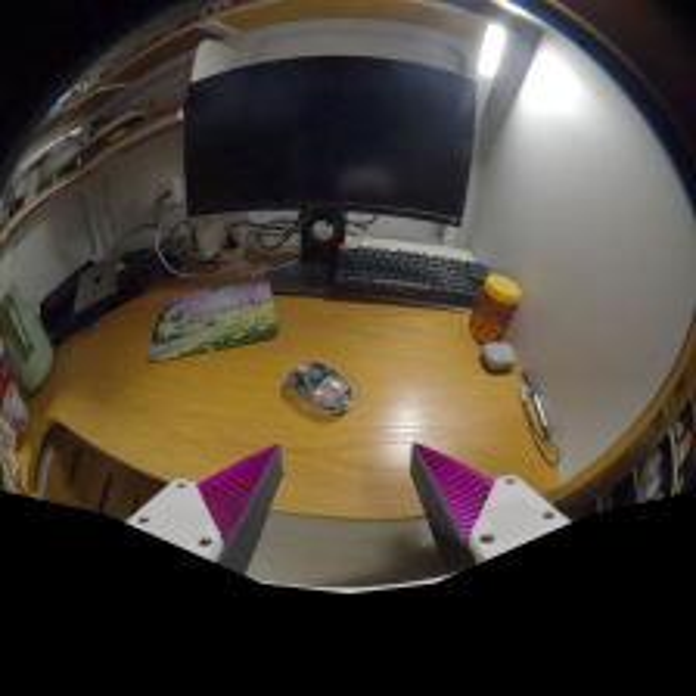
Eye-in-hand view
camera to the point at (389,271) distance pls
Use a full sentence.
Answer: The point at (389,271) sits 0.545 m from the camera.
Q: distance between the point at (293,389) and the point at (389,271)? Use a full sentence.
Answer: The actual distance between the point at (293,389) and the point at (389,271) is close to 0.319 m.
The point at (445,309) is how far from the camera? Use a full sentence.
Answer: The z-distance from the camera to the point at (445,309) is 0.551 m.
What is the distance between the camera and the point at (262,234)? Use a full sentence.
Answer: The depth of the point at (262,234) is 0.684 m.
Give me the direct distance from the point at (206,293) to the point at (445,309). Use a full sentence.
Answer: Taking depth into account, the point at (206,293) and the point at (445,309) are 0.533 m apart.
depth of the point at (368,138)
Use a full sentence.
Answer: From the viewpoint of this photo, the point at (368,138) is 0.364 m away.
Is the camera closer to the point at (156,405) than to the point at (206,293)? (Y/N)
Answer: Y
How much distance separates the camera from the point at (293,389)? Use a full sentence.
Answer: The depth of the point at (293,389) is 0.377 m.
